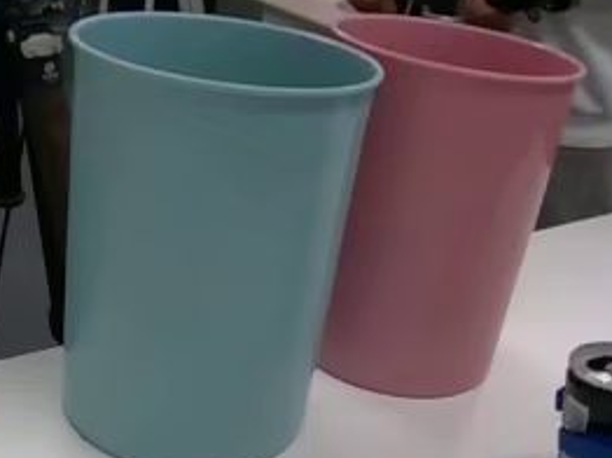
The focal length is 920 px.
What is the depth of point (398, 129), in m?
0.503
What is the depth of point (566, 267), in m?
0.831
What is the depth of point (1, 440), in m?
0.474
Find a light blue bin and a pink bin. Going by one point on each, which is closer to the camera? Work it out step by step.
Light blue bin: at (209, 202), depth ≈ 39.9 cm
Pink bin: at (454, 164), depth ≈ 50.5 cm
Depths: 39.9 < 50.5
Closer to the camera: light blue bin
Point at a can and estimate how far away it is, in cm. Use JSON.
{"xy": [603, 389], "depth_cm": 41.6}
